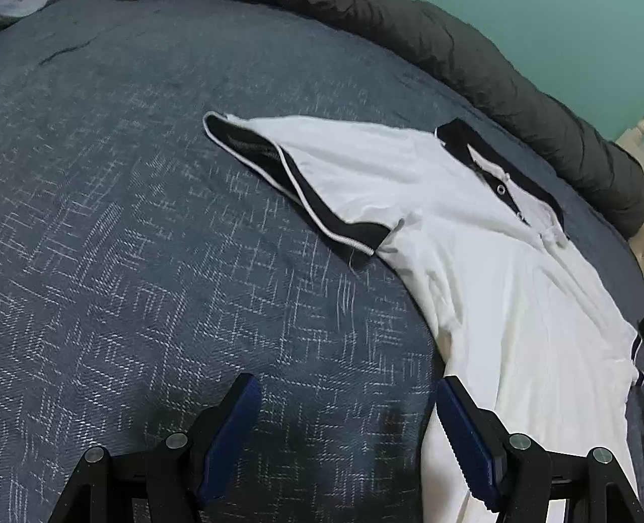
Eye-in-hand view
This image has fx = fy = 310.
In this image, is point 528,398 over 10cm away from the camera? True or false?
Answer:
true
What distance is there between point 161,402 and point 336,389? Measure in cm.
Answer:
about 7.7cm
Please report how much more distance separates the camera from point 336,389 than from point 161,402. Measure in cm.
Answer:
about 3.1cm
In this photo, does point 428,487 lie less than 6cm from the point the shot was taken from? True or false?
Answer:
false
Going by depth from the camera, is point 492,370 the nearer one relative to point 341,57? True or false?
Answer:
true
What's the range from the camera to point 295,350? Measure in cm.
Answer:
about 13.7cm
